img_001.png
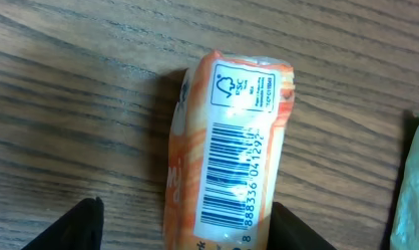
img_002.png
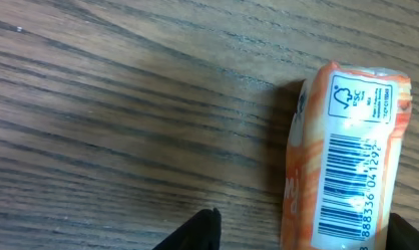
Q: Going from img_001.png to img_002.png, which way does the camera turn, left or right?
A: left
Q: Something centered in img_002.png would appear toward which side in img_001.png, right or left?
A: left
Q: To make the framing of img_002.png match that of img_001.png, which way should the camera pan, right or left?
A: right
